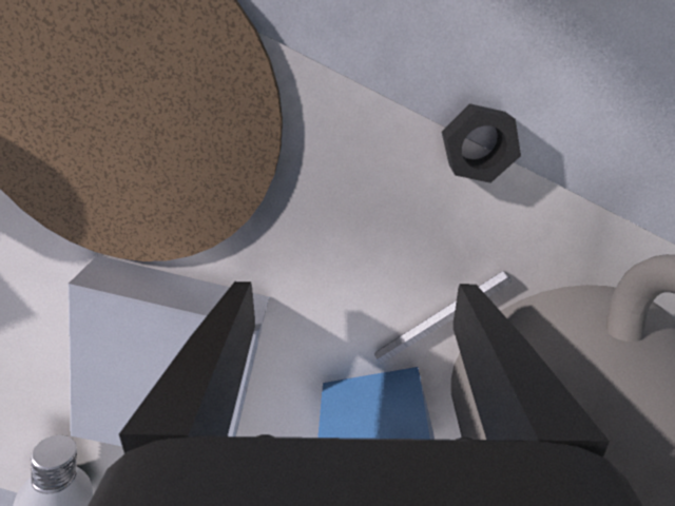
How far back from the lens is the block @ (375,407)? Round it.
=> 0.17 m
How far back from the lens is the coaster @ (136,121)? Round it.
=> 0.14 m
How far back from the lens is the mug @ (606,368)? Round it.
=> 0.13 m
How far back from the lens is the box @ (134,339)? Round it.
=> 0.16 m
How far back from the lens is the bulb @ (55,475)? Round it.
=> 0.19 m
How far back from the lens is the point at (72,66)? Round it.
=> 0.13 m
